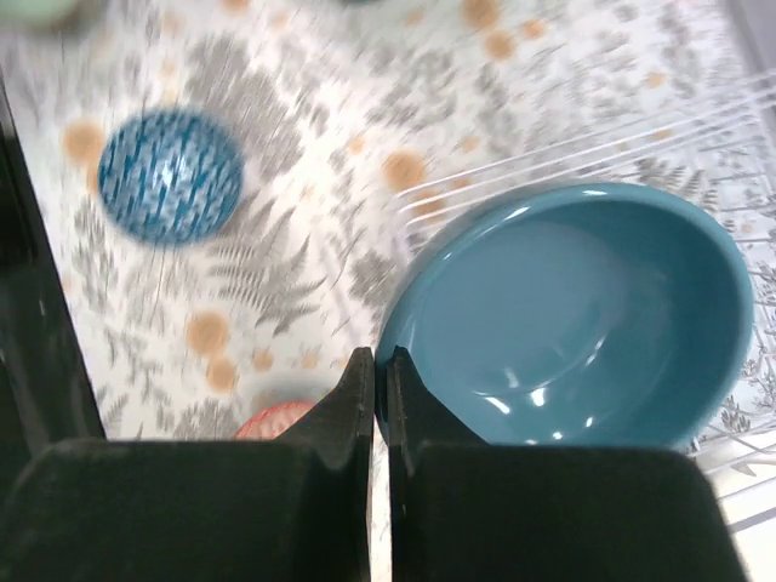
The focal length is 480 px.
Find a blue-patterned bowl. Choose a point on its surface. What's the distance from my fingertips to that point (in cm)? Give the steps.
Where the fingertips would meet: at (384, 357), depth ~ 14.9 cm
Blue-patterned bowl: at (171, 166), depth ~ 41.5 cm
Ahead = object depth - fingertip depth = 41.5 - 14.9 = 26.6 cm
Right of the fingertips ~ -18.9 cm
Down from the fingertips ~ -13.3 cm
Straight-line distance = sqrt(ahead**2 + right**2 + down**2) = sqrt(26.6**2 + (-18.9)**2 + (-13.3)**2) = 35.2 cm
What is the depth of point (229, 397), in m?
0.44
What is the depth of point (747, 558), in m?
0.43
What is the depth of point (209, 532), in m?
0.03
